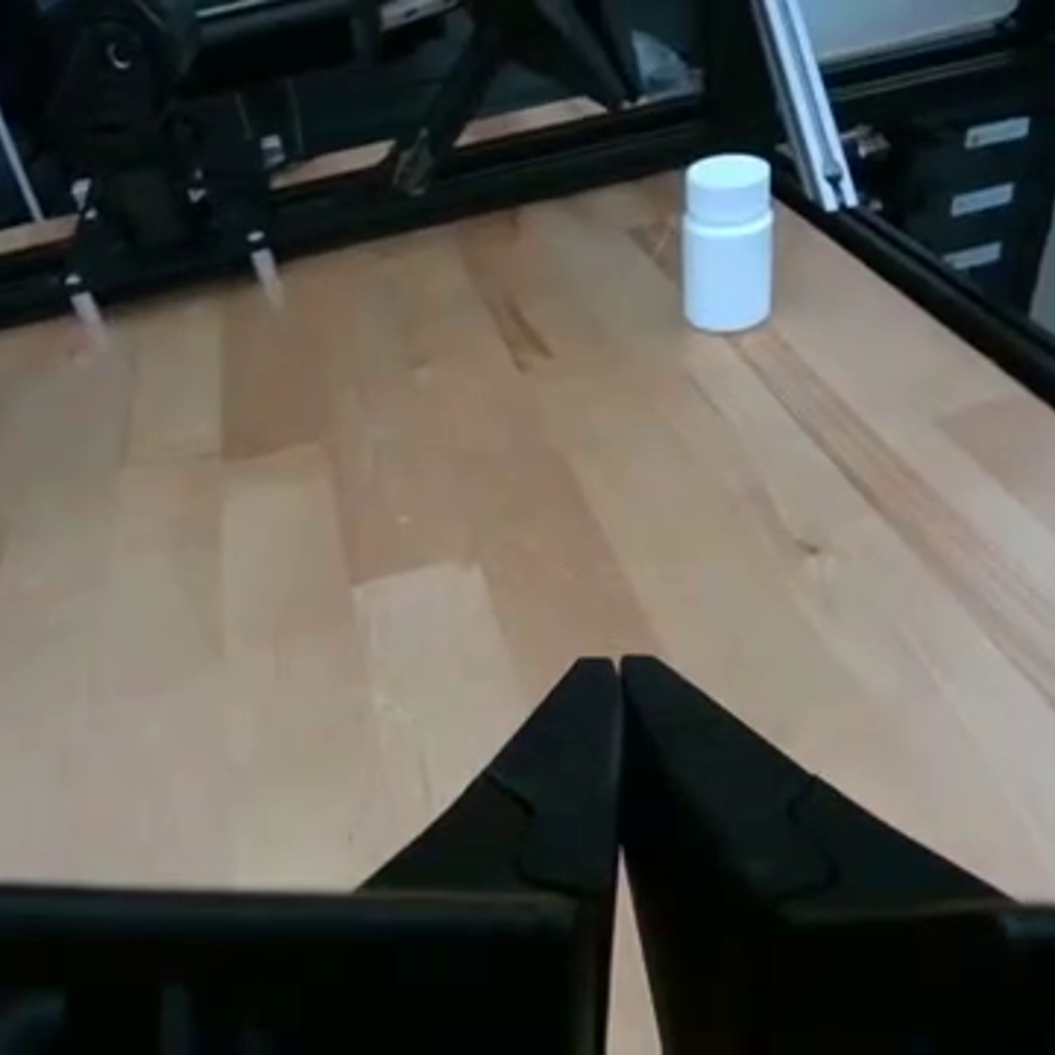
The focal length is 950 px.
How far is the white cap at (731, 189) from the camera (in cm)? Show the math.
Actual span ≈ 3.5 cm
Edge pixels: (687, 189), (769, 189)
Span in pixels = 769 - 687 = 82 px
Distance = focal length * actual span / span in pixels = 950 * 3.5 / 82 = 40.5 cm
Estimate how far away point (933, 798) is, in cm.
25.5
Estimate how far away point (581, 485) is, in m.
0.377
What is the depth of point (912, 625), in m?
0.301
